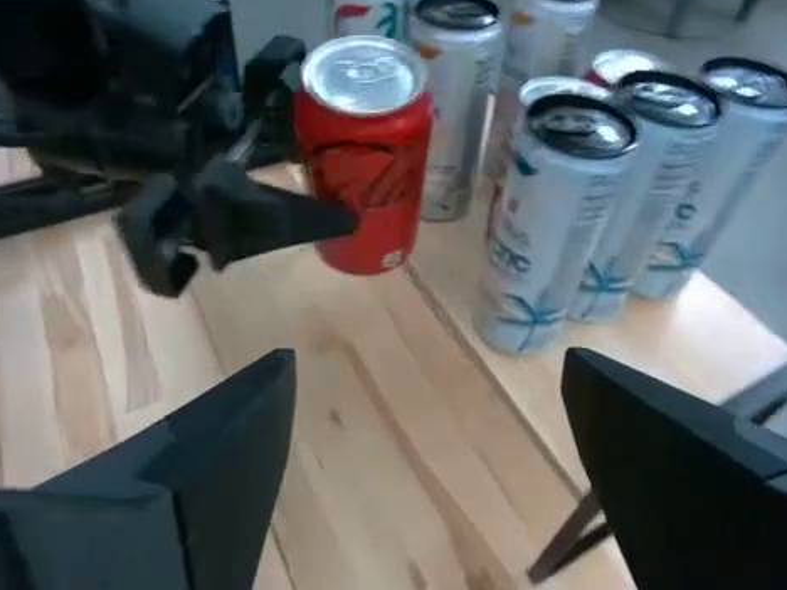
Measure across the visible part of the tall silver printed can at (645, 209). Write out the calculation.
Physical size ≈ 13.2 cm
Opposite edges: (628, 292), (674, 73)
Size in the image = √((674 − 628)² + (292 − 73)²) = 224 px
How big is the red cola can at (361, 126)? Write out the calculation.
Physical size ≈ 12.5 cm
Opposite edges: (351, 272), (368, 35)
Size in the image = √((368 − 351)² + (272 − 35)²) = 238 px
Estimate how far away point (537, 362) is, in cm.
35.2
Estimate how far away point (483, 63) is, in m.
0.345
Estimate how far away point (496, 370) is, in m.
0.347
